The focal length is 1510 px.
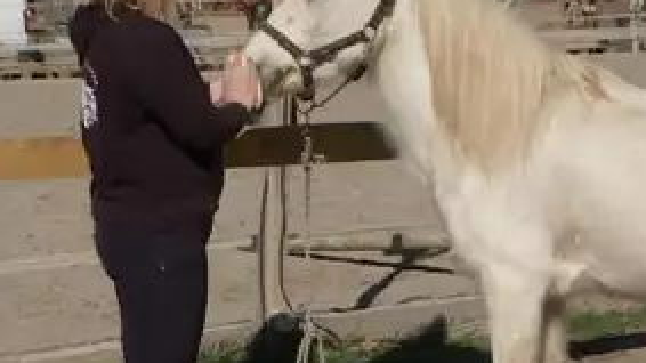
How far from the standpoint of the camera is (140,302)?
13.1 ft

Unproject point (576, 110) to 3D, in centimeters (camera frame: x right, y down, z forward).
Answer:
(75, -21, 445)

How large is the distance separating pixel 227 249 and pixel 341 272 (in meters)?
0.79

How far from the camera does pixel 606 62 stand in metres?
20.4

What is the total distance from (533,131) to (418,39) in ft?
1.40

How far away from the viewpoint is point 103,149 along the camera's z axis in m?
3.95

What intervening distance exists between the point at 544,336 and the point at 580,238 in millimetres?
427

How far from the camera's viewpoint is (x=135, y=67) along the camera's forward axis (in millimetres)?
3838

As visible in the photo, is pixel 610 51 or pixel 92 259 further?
pixel 610 51

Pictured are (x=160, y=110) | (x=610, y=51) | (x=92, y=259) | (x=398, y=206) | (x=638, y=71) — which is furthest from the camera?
(x=610, y=51)

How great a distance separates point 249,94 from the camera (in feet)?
13.3

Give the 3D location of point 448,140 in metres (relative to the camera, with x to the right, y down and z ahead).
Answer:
(0.37, -0.12, 4.41)

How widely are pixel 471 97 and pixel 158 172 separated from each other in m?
0.98

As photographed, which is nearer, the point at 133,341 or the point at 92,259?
the point at 133,341

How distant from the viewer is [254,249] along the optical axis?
824 cm

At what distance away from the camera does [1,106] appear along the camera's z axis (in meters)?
16.7

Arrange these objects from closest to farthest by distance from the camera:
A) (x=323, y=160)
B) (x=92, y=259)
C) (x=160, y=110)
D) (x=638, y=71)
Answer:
(x=160, y=110) → (x=323, y=160) → (x=92, y=259) → (x=638, y=71)

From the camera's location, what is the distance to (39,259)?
846cm

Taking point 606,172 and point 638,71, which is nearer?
point 606,172

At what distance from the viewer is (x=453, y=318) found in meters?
6.70

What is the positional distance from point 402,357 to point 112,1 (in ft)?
9.60

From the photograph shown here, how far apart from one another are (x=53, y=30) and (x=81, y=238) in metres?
16.3

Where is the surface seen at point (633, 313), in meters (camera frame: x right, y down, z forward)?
(1.46, 0.62, 7.04)
